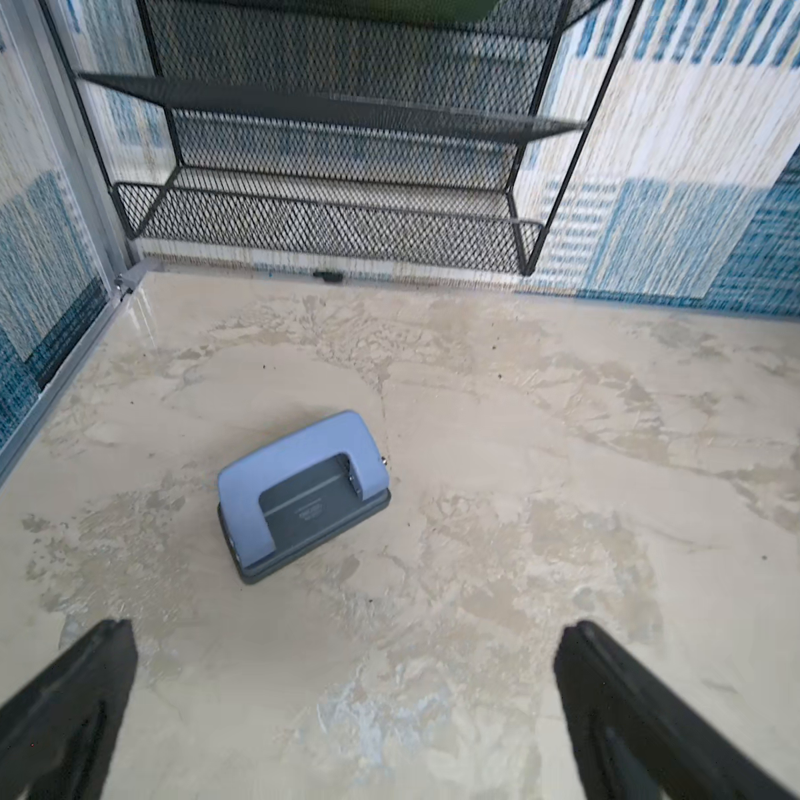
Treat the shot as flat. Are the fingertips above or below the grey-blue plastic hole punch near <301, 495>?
The fingertips appear below the grey-blue plastic hole punch near <301, 495> in the shot.
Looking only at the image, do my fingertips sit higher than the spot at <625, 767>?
Yes.
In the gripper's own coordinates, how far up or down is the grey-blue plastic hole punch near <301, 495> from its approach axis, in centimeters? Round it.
The gripper should go 10 cm down.
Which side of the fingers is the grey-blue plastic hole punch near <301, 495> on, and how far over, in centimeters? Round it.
3 cm left, approximately.
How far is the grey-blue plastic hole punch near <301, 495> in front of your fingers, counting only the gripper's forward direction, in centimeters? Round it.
Estimated 16 cm.
